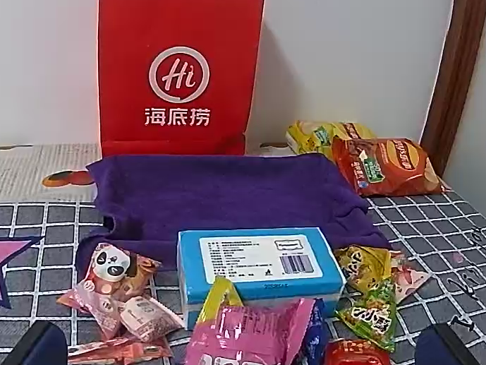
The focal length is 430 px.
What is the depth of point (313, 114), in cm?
81.8
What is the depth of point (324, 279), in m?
0.411
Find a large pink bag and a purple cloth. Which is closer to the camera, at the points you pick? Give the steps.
Large pink bag: at (245, 342), depth: about 33.8 cm
Purple cloth: at (228, 194), depth: about 61.5 cm
Compare the depths: 33.8 < 61.5
Closer to the camera: large pink bag
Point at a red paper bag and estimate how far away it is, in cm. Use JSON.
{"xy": [178, 74], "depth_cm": 58.2}
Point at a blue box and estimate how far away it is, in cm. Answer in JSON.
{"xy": [259, 261], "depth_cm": 42.0}
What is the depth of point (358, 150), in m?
0.669
